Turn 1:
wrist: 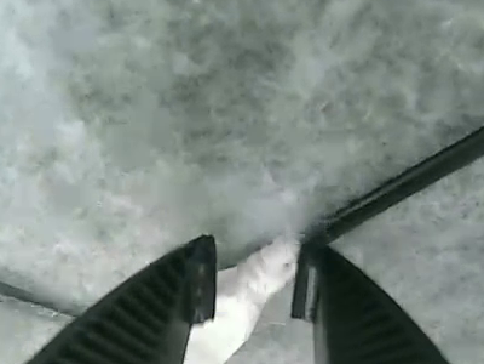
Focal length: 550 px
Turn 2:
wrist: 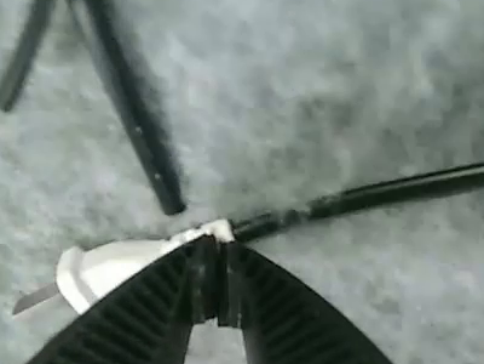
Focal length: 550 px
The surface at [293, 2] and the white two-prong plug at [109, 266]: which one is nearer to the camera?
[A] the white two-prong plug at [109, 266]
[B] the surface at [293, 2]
B
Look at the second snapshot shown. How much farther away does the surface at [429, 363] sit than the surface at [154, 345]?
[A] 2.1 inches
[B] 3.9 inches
A
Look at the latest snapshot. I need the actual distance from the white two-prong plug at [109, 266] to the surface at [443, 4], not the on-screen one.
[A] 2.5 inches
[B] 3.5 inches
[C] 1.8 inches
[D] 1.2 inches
B
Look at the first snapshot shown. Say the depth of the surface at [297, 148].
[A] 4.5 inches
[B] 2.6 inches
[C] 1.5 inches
A
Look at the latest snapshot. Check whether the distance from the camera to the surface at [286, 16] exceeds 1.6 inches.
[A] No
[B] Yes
B
